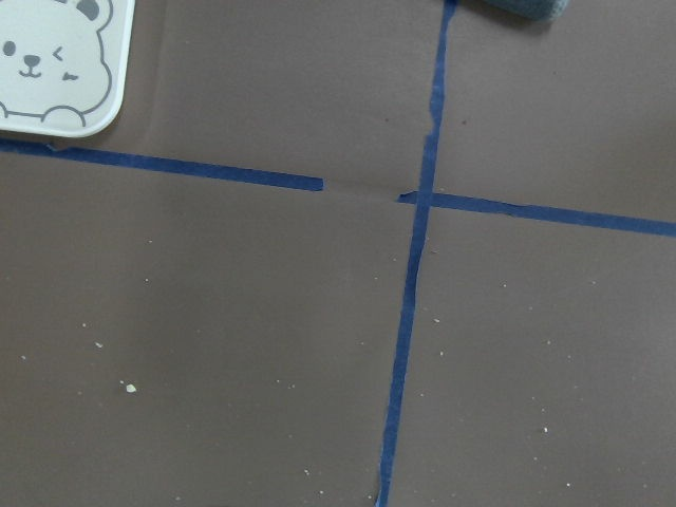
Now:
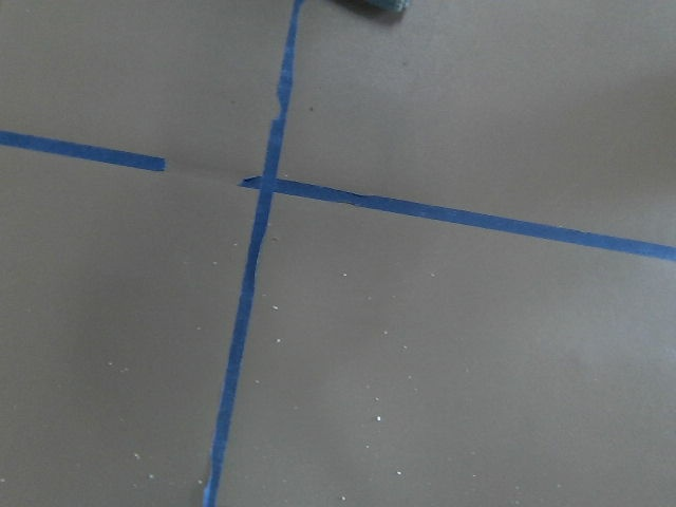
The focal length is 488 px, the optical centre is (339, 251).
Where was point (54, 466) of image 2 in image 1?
[227, 484]
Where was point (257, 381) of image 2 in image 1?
[421, 395]
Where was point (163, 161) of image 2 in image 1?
[321, 181]
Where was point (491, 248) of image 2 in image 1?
[652, 253]
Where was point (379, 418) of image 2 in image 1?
[546, 429]
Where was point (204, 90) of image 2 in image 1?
[358, 110]
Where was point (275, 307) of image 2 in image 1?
[436, 320]
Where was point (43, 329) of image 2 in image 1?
[213, 349]
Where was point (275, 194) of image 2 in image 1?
[431, 209]
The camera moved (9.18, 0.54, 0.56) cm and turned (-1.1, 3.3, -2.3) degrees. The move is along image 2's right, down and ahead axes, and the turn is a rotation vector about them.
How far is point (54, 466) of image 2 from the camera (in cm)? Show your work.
Same point in image 1: (227, 484)
Lens distortion: small
With the camera's turn undone = (227, 484) rotated by (1.1, -3.3, 2.3) degrees = (189, 471)
Parallax in x = 189 − 54 = 135 px
Pixels from centre = 189 − 339 = -150 px
Depth = (focal length × move right − pixels from centre × move ahead) / parallax = (488 × 9.18 − (-150) × 0.56) / 135 = (4479.84 − (-84)) / 135 = 4563.84 / 135 = 33.8 cm
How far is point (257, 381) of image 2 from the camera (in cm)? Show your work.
Same point in image 1: (421, 395)
Lens distortion: small
With the camera's turn undone = (421, 395) rotated by (1.1, -3.3, 2.3) degrees = (386, 386)
Parallax in x = 386 − 257 = 129 px
Pixels from centre = 386 − 339 = 47 px
Depth = (focal length × move right − pixels from centre × move ahead) / parallax = (488 × 9.18 − 47 × 0.56) / 129 = (4479.84 − 26.32) / 129 = 4453.52 / 129 = 34.5 cm
